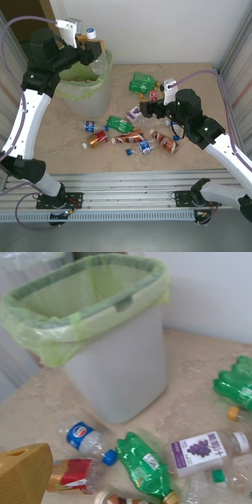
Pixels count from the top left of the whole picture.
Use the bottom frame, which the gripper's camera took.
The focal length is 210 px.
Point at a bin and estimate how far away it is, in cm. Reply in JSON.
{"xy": [123, 369], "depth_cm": 38.7}
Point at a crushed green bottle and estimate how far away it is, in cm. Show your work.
Pixel: (142, 464)
Edges: (134, 484), (161, 461)
Size in the image = √((161 - 134)² + (484 - 461)²) = 35 px
Actual size ≈ 6.5 cm
Depth = focal length × actual size / size in the image = 210 × 6.5 / 35 = 39.0 cm
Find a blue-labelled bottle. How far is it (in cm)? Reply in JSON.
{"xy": [86, 438], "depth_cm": 43.4}
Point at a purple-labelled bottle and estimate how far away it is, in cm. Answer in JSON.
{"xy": [203, 451], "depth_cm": 38.7}
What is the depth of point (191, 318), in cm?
70.2
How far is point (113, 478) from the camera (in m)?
0.42
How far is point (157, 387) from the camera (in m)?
0.50
